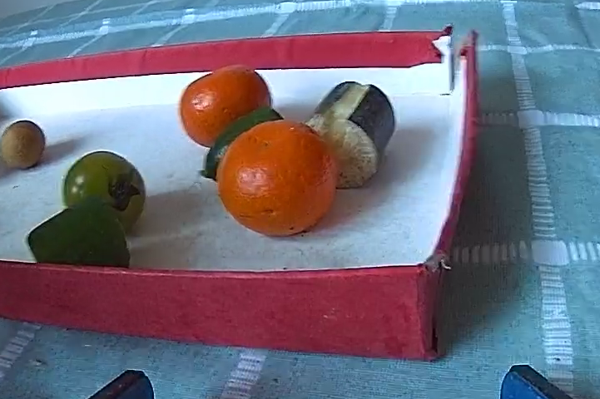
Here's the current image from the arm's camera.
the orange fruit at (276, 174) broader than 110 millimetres No.
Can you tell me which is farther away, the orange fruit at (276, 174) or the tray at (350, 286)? The orange fruit.
